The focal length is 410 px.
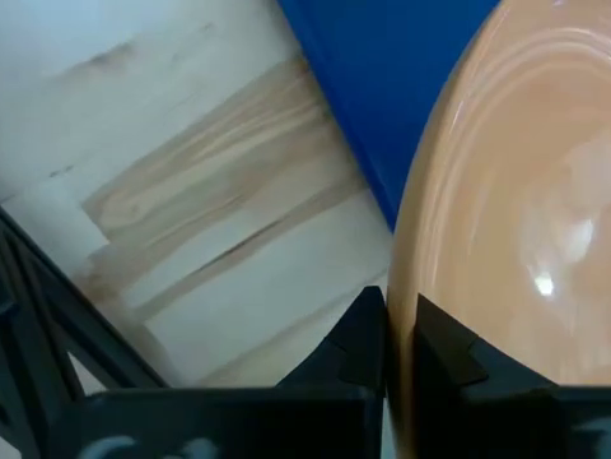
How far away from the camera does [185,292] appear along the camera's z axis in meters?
0.294

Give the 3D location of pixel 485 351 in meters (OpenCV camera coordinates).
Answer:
(0.030, 0.021, 0.066)

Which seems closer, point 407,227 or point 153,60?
point 407,227

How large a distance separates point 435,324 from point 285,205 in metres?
0.228

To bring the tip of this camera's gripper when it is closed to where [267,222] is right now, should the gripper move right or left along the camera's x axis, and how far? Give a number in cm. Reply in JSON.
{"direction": "left", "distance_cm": 4.8}

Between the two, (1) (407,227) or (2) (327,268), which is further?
(2) (327,268)

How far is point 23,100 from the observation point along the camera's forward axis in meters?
0.239

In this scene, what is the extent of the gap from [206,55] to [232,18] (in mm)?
27

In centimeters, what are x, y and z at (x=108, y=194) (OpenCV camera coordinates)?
(-11.8, -2.1, 26.4)

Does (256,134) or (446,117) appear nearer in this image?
(446,117)

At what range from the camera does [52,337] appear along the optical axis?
0.673 ft

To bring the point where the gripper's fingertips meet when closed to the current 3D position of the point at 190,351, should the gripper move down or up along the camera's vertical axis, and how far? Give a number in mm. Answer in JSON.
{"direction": "down", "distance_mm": 68}

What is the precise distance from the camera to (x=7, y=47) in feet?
0.758

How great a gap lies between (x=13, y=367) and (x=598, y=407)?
0.221m

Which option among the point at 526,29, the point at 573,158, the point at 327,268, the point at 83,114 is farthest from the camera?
the point at 327,268

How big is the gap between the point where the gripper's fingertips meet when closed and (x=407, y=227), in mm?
25

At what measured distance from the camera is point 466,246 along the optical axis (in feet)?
0.395

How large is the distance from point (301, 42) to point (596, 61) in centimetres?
16.7

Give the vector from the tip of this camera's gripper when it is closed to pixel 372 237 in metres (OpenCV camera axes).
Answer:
(0.032, -0.014, 0.218)

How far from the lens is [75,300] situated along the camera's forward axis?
26.3cm

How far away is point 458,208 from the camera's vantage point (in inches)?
4.65

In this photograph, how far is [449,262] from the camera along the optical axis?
11.7 cm

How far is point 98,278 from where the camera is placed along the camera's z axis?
275mm

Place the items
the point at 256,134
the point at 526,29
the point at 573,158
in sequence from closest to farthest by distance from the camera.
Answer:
the point at 526,29, the point at 573,158, the point at 256,134

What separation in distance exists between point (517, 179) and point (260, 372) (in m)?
0.261

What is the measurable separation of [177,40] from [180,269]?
14.4cm

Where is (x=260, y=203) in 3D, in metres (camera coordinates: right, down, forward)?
(-0.031, -0.018, 0.294)
